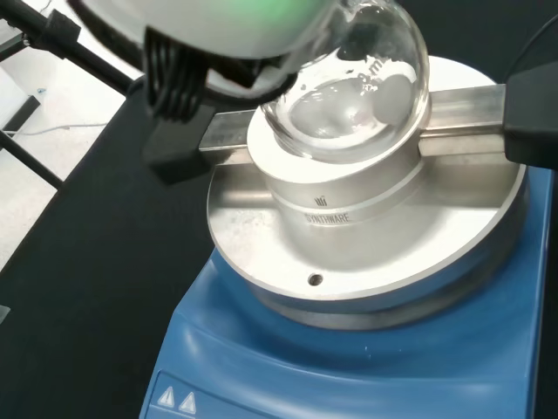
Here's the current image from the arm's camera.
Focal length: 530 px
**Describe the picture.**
A gripper is over a rounded clear glass vessel sitting in a silver metal holder on a blue device, with a dark surface around it.

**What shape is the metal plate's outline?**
The metal plate has a round outline.

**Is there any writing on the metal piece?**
Yes, there is.

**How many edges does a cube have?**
A cube has 12 edges.

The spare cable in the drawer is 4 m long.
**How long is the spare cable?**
4 m.

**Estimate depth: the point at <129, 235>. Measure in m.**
around 0.402m

